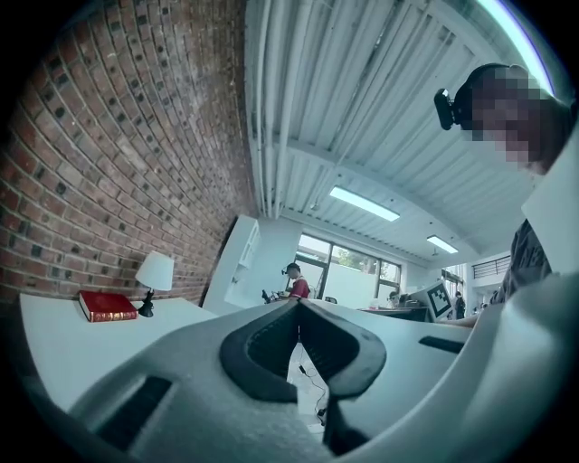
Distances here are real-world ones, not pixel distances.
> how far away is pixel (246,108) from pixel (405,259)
Approx. 16.9 ft
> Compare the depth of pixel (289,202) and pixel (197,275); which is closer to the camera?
Pixel (197,275)
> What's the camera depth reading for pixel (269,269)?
Approx. 9.8 ft
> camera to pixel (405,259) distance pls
Approx. 11.6 ft
